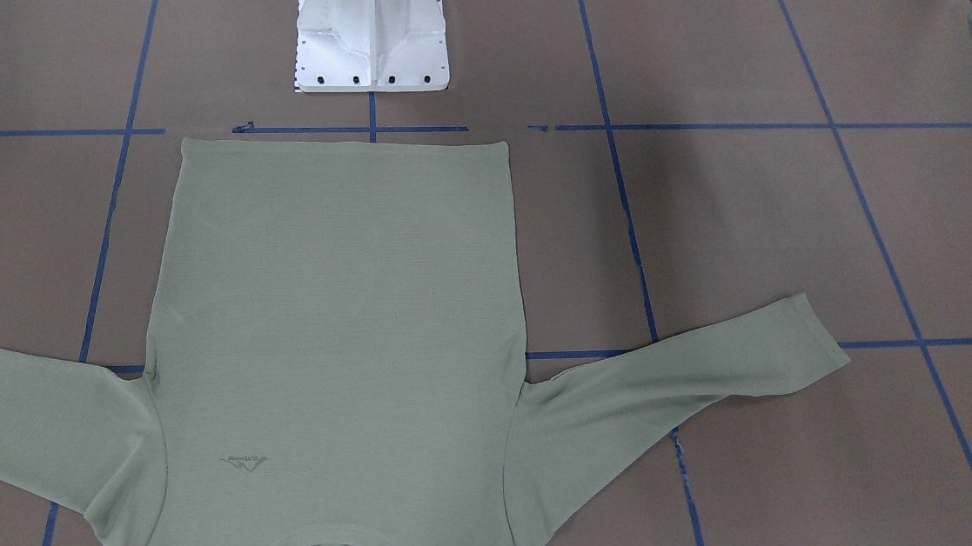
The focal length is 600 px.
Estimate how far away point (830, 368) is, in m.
0.855
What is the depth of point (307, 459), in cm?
77.1
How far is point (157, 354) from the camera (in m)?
0.818
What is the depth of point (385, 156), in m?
0.971
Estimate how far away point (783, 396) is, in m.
0.839
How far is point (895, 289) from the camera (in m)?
0.920
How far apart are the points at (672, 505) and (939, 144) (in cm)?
82.9
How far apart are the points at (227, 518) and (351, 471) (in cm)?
16.0
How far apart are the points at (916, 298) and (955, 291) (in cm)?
6.6
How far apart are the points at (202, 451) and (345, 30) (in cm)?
71.5
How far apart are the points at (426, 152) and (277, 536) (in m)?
0.604
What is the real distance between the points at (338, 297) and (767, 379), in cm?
61.2
